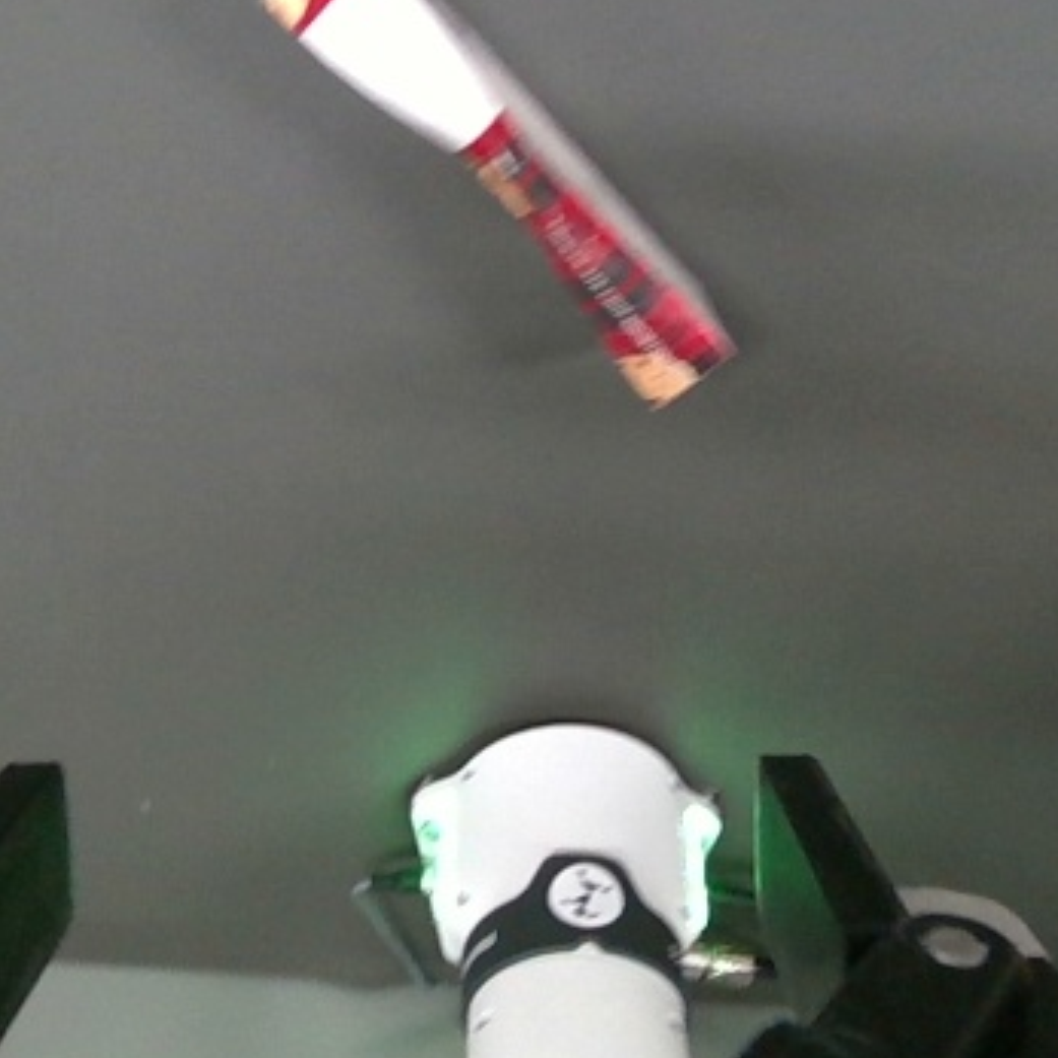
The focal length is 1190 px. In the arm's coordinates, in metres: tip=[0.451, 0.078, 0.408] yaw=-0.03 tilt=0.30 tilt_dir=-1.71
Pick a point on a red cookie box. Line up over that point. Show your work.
Red cookie box: pixel (498, 157)
Going straight down, the gripper lands at: (481, 119)
Offset right in the picture ≈ 0.007 m
Offset up in the picture ≈ -0.016 m
Picture right, in the arm's axes = (cos(yaw), sin(yaw)) = (cos(-0.03), sin(-0.03)) = (1.000, -0.030)
Picture up, in the arm's axes = (-sin(yaw), cos(yaw)) = (0.030, 1.000)
Move = offset right × picture right + offset up × picture up = 0.007 × (1.000, -0.030) + (-0.016) × (0.030, 1.000) = (0.007, -0.016) m
Goal = tip + move = (0.451, 0.078) + (0.007, -0.016) = (0.458, 0.062) m
Distance to move = √(0.007² + (-0.016)²) = 0.017 m
Already lined up (within 0.02 m)? 0.017 < 0.02, so yes
